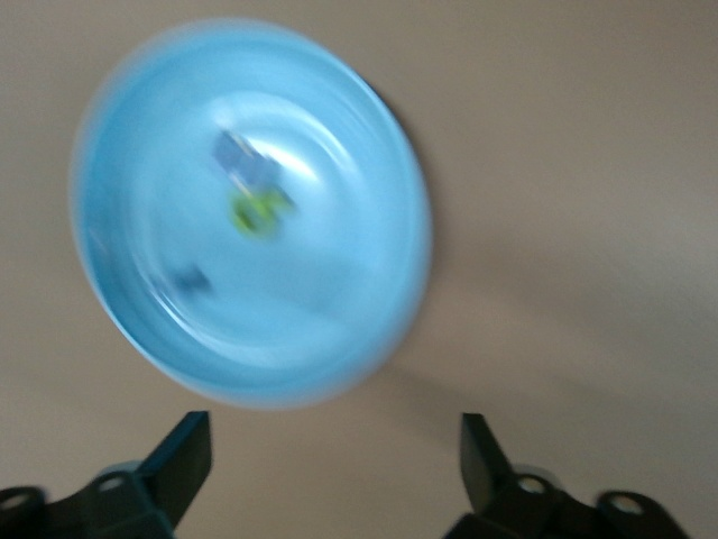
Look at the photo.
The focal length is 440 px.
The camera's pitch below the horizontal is 75 deg.
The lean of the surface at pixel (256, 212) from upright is 85 deg.
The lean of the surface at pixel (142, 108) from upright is 65 deg.
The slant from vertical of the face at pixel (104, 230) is 58 deg.
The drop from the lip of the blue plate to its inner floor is 17 millimetres.
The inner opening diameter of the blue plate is 190 millimetres.
